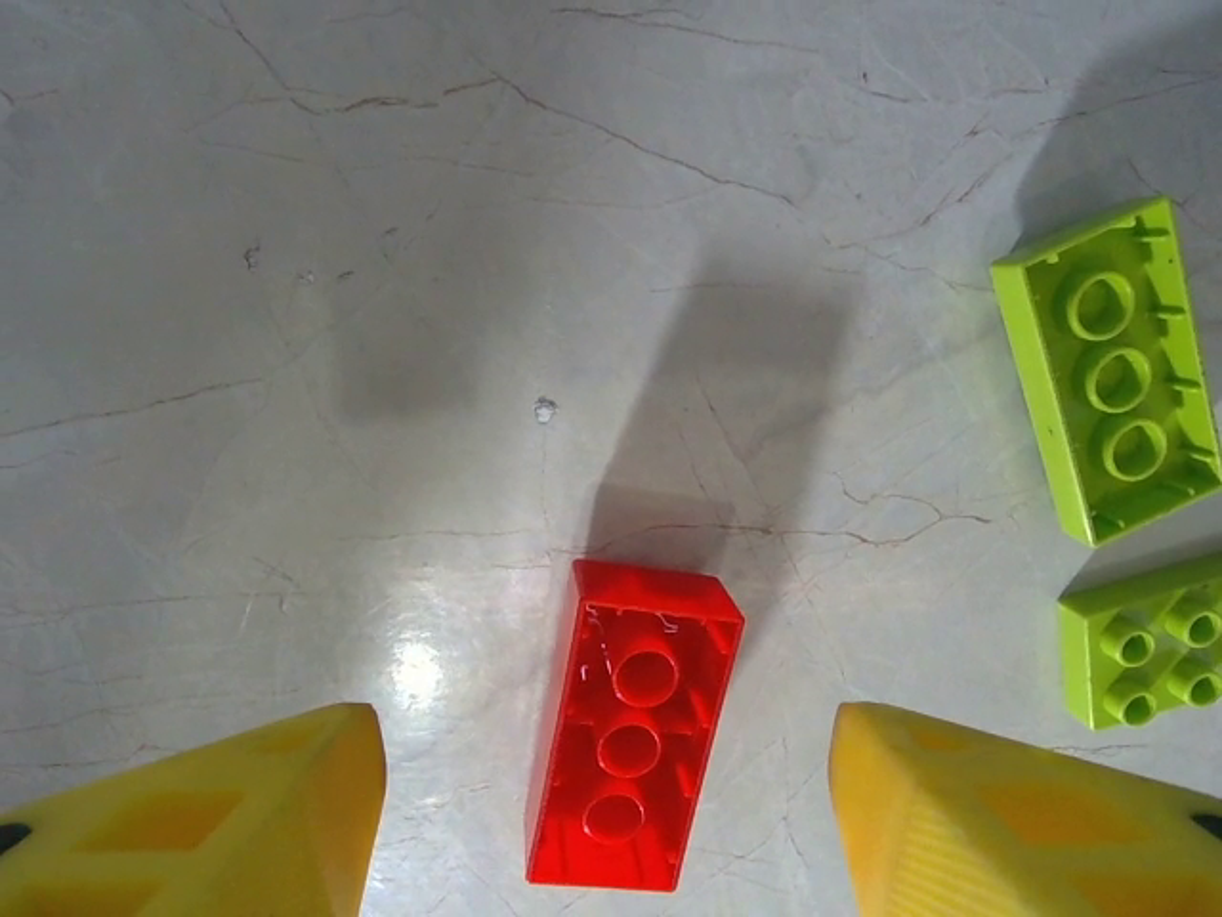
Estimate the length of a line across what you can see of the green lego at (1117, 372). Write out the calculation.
Physical size ≈ 3.4 cm
Edges: (1025, 398), (1198, 351)
Size in the image = sqrt((1198 - 1025)^2 + (398 - 351)^2) = 179 px
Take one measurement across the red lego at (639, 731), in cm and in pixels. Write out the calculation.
Physical size ≈ 3.1 cm
Edges: (557, 718), (711, 743)
Size in the image = sqrt((711 - 557)^2 + (743 - 718)^2) = 156 px
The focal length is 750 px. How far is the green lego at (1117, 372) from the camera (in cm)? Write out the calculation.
Distance = focal length * physical size / size in the image = 750 * 3.4 / 179 = 14.2 cm
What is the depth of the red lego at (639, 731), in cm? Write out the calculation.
Distance = focal length * physical size / size in the image = 750 * 3.1 / 156 = 14.9 cm
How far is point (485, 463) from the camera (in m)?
0.15
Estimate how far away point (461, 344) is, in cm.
14.5
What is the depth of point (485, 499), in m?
0.15
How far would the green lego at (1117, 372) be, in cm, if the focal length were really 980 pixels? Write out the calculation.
Distance = focal length * physical size / size in the image = 980 * 3.4 / 179 = 18.6 cm
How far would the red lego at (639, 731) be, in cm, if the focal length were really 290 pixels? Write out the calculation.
Distance = focal length * physical size / size in the image = 290 * 3.1 / 156 = 5.8 cm
